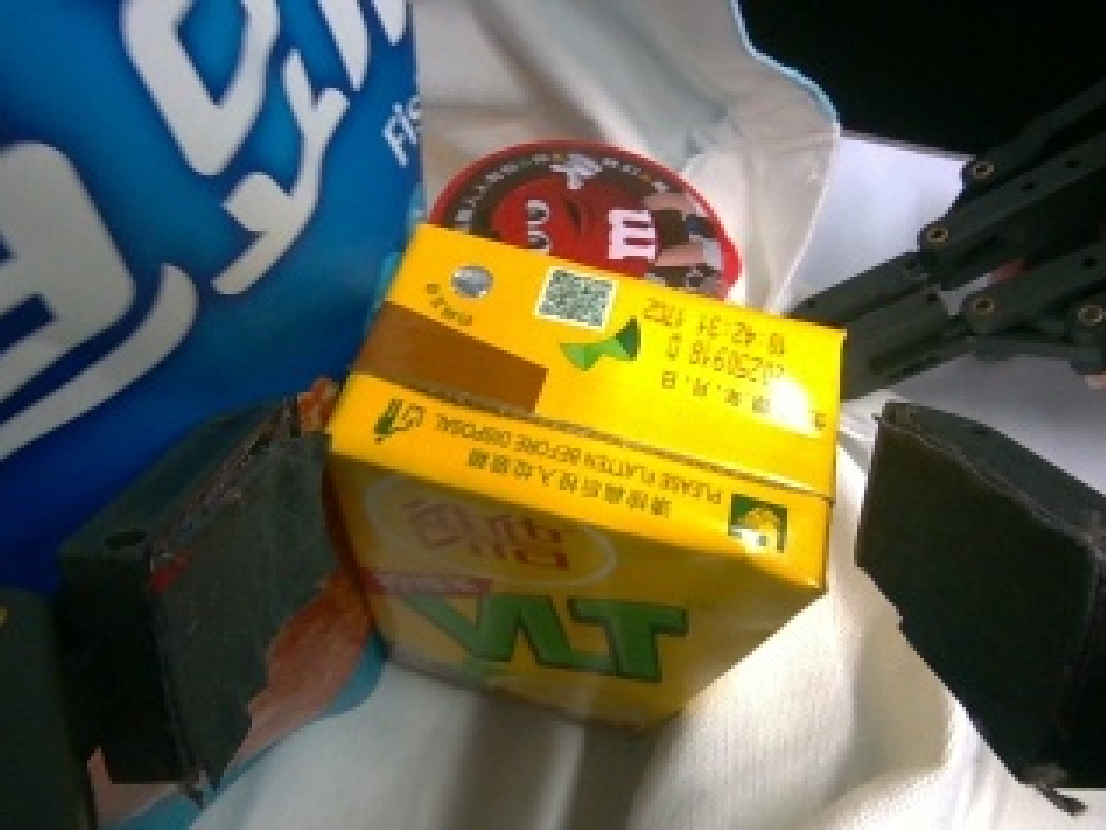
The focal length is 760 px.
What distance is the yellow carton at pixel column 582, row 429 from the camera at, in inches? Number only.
3.8
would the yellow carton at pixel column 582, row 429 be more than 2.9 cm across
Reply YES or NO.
YES
